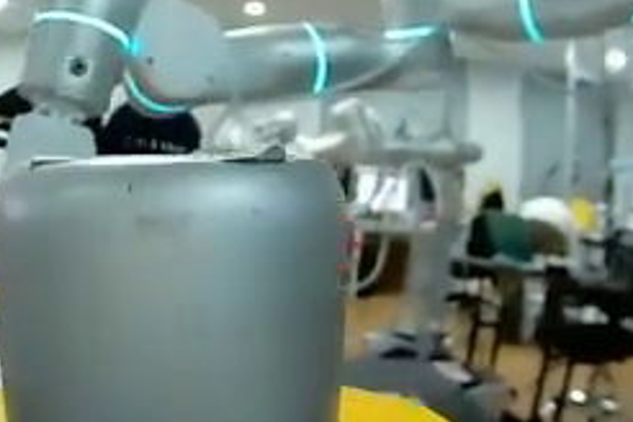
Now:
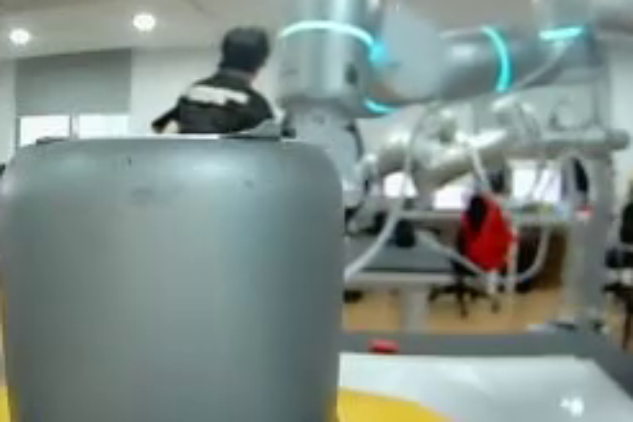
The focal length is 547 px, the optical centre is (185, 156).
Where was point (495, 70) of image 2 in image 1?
[312, 70]
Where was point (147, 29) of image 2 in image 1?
out of view
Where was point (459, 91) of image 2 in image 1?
[274, 91]
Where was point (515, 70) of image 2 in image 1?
[339, 71]
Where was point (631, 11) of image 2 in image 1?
[495, 13]
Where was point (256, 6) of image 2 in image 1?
out of view
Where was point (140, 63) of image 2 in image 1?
out of view
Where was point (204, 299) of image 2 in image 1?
moved
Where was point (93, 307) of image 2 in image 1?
moved
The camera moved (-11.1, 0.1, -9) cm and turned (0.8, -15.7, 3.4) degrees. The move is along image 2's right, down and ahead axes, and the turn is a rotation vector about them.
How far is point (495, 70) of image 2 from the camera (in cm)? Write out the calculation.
Same point in image 1: (312, 70)
Lens distortion: too large to triangulate
Depth ~ 63.0 cm
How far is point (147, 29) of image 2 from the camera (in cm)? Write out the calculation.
Same point in image 1: out of view, so can't triangulate
Depth ~ 513.6 cm
